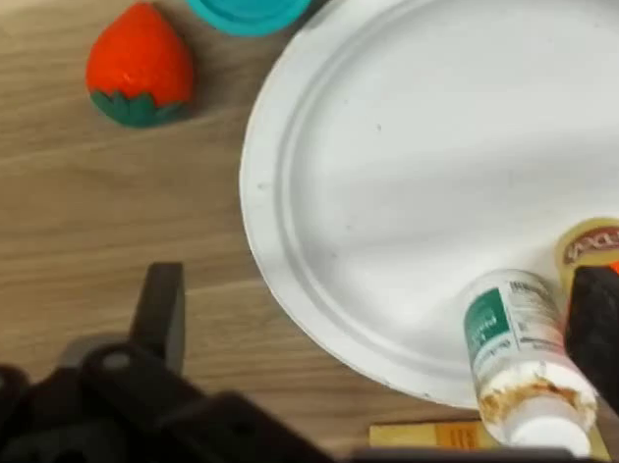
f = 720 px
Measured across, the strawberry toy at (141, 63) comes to 4cm.
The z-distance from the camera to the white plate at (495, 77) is 29cm.
